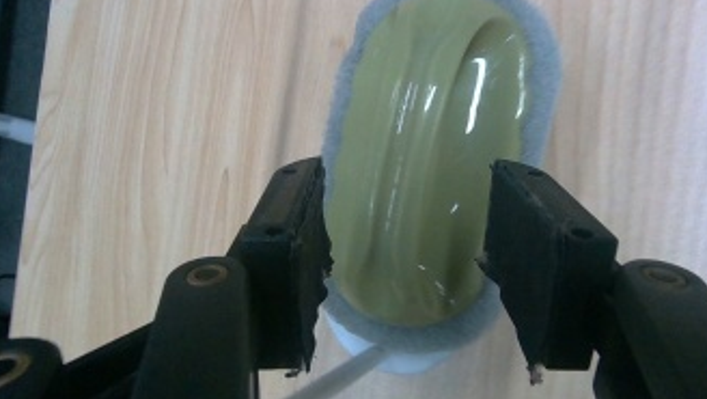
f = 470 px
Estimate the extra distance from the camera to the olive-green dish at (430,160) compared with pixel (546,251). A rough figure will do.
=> 6 cm
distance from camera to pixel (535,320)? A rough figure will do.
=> 8 cm
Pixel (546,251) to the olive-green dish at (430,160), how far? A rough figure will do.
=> 6 cm
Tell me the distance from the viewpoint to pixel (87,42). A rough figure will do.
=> 33 cm
